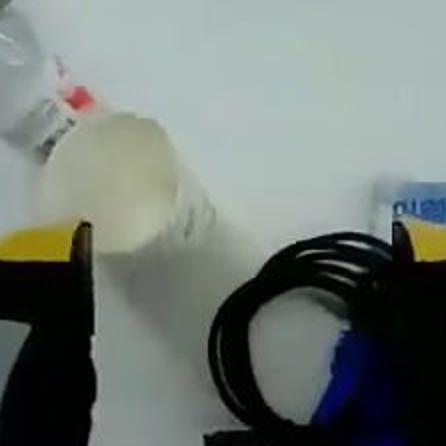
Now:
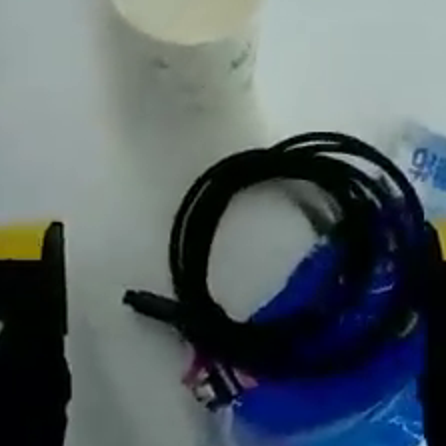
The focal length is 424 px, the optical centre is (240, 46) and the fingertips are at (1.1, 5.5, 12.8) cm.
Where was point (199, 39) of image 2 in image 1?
[144, 237]
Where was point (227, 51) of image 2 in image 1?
[174, 230]
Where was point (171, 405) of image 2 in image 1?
out of view
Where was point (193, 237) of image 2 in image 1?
[234, 378]
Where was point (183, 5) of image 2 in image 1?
[116, 205]
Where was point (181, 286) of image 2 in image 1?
[245, 417]
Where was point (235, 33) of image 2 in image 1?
[171, 215]
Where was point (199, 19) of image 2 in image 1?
[135, 215]
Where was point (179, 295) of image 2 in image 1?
[247, 424]
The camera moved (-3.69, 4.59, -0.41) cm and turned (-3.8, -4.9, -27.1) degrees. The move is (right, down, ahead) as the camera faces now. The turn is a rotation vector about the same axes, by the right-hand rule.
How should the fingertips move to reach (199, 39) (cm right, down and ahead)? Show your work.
Match in image 1: (144, 237)
Lens distortion: too large to triangulate
Depth by eye ≈ 16.5 cm
Right of the camera = (x - centre x) × depth / focal length = (199 - 240) × 16.5 / 424 = -1.6 cm
Down from the camera = (y - centre y) × depth / focal length = (39 - 46) × 16.5 / 424 = -0.3 cm
Offset = (right, down, depth) - fingertips = (-1.6, -0.3, 16.5) - (1.1, 5.5, 12.8) = (-2.7, -5.8, 3.7) cm
Would the fingertips close on that exact spot? no
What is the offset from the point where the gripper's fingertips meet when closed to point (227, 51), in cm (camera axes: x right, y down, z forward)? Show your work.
Match in image 1: (174, 230)
Lens distortion: too large to triangulate
Depth by eye ≈ 17.4 cm
Right of the camera = (x - centre x) × depth / focal length = (227 - 240) × 17.4 / 424 = -0.5 cm
Down from the camera = (y - centre y) × depth / focal length = (51 - 46) × 17.4 / 424 = 0.2 cm
Offset = (right, down, depth) - fingertips = (-0.5, 0.2, 17.4) - (1.1, 5.5, 12.8) = (-1.6, -5.3, 4.6) cm
Would the fingertips close on that exact spot? no
